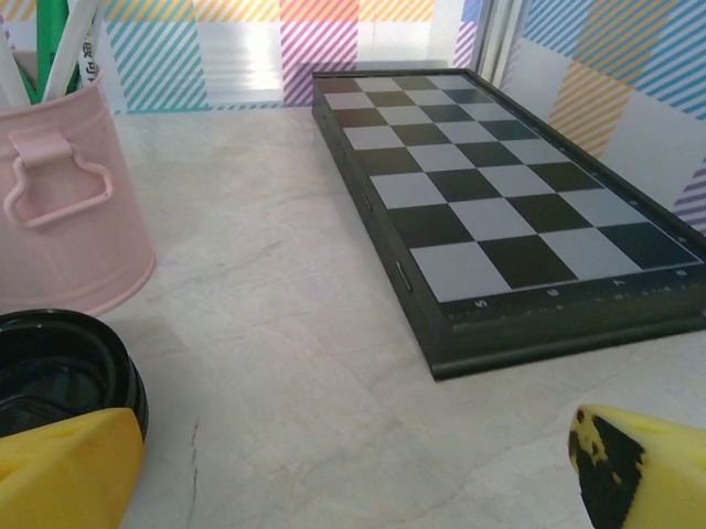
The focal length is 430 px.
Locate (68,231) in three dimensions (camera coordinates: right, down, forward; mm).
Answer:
(-134, -16, 206)

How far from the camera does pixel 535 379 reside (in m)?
0.223

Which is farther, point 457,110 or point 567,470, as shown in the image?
point 457,110

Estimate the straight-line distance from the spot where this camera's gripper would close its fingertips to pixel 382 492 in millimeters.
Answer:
103

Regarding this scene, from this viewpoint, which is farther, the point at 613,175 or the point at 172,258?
the point at 613,175

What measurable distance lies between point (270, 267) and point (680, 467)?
0.240 m

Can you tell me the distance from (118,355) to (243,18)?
1.368 feet

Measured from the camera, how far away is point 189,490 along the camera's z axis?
174 millimetres

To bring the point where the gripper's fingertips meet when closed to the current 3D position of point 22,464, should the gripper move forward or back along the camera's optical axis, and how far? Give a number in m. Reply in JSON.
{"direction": "back", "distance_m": 0.025}

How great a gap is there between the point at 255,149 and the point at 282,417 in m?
0.277

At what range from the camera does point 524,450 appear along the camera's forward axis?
7.65 inches

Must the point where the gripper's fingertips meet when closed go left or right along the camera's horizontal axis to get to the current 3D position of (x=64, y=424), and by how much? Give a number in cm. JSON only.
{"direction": "left", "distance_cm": 5.5}

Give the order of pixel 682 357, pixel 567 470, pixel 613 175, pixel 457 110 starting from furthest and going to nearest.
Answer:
pixel 457 110
pixel 613 175
pixel 682 357
pixel 567 470

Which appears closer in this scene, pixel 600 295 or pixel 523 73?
pixel 600 295

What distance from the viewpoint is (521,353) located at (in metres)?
0.222

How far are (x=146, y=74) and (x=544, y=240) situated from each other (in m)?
0.444

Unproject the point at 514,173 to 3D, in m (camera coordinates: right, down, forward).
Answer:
(0.119, -0.066, 0.308)

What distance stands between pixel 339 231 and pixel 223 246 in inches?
3.20

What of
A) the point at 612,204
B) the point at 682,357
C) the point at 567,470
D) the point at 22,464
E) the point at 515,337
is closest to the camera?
the point at 22,464

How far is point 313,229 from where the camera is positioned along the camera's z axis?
314 millimetres

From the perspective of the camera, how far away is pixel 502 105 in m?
0.411

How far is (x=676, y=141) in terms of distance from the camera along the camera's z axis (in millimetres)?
336

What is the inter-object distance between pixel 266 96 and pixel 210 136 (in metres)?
0.123

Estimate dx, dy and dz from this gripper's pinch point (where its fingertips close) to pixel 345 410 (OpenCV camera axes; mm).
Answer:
(-2, 33, 112)

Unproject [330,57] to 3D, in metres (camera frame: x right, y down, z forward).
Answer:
(-0.020, -0.243, 0.504)

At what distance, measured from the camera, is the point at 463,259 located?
0.759 feet

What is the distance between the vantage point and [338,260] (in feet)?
0.947
